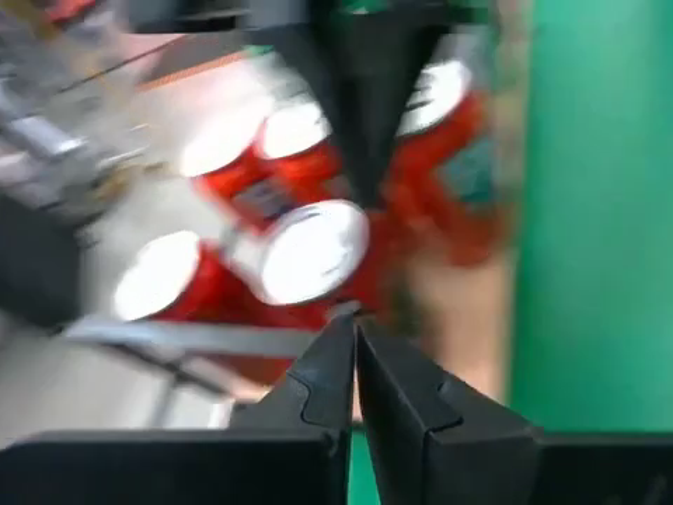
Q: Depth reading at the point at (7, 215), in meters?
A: 2.01 m.
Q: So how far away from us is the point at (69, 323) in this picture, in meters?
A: Close to 2.13 m.
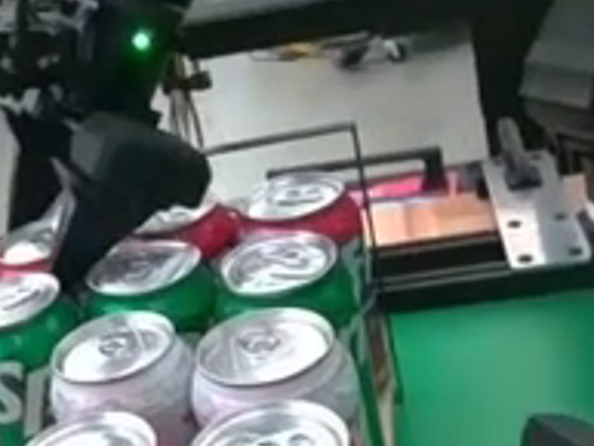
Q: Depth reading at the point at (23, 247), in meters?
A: 0.53 m.
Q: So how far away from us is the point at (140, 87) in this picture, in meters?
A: Close to 0.51 m.
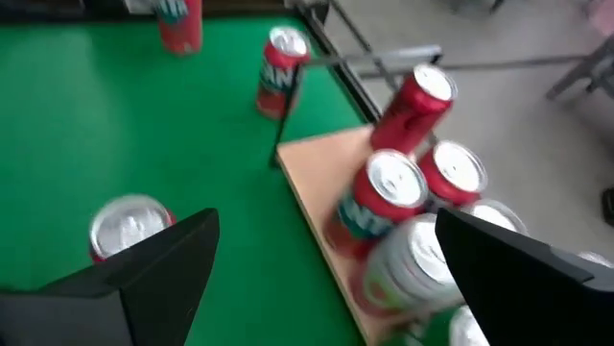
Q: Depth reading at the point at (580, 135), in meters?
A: 2.21 m.
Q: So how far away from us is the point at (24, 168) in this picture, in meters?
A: Close to 0.36 m.
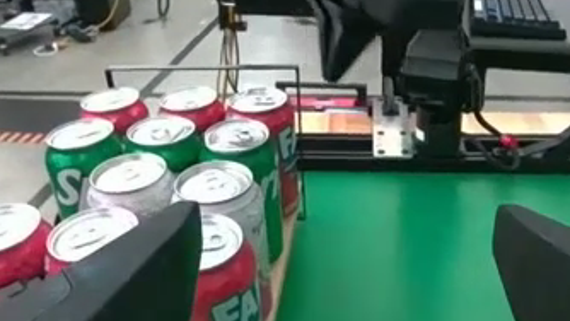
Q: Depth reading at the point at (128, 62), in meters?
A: 3.57 m.
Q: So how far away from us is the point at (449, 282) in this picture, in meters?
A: Close to 0.53 m.
